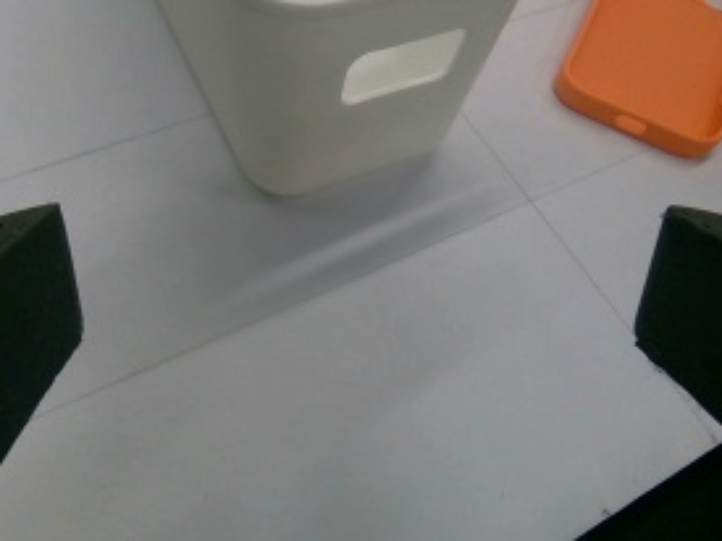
Query: Could you estimate how much farther the case at (668, 56) is from the camera than the spot at pixel (660, 495), in cm?
Result: 10.0 cm
Query: Work out whether the spot at pixel (287, 98) or the spot at pixel (463, 350) is the more distant one.
Result: the spot at pixel (463, 350)
Query: Which has the larger depth value, the spot at pixel (568, 135) or the spot at pixel (592, 326)?
Result: the spot at pixel (568, 135)
Query: Compute the depth of the spot at pixel (213, 429) in camera coordinates. (Unit: cm)
Result: 17.5 cm
Query: Guess how far the spot at pixel (72, 429) is from the lens. (Unit: cm)
Result: 16.7 cm
